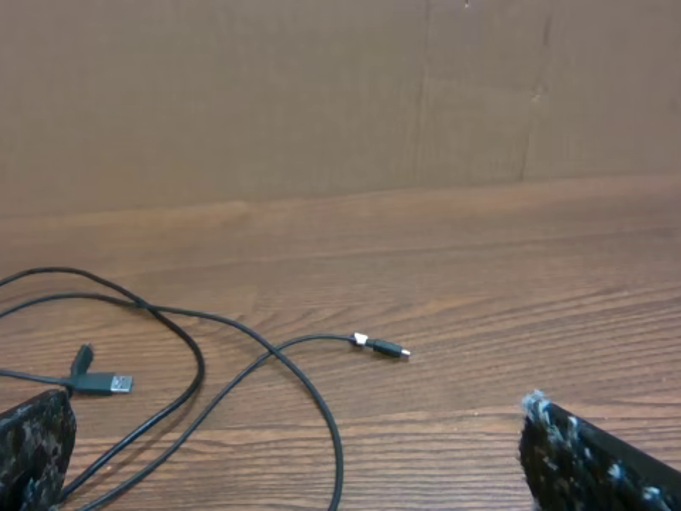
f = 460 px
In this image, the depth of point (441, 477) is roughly 265 mm.
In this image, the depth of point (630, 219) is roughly 532 mm.
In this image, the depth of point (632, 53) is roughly 581 mm.
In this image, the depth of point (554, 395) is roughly 316 mm.
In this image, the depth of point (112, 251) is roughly 499 mm.
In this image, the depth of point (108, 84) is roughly 529 mm.
